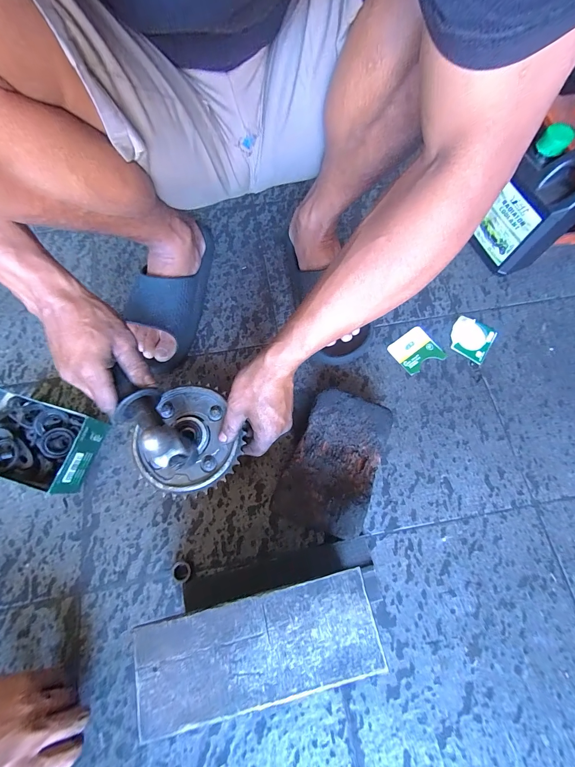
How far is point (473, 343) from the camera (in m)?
0.505
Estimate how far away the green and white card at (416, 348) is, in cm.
50.3
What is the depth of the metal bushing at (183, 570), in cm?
39.2
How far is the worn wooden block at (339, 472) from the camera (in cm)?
41.7
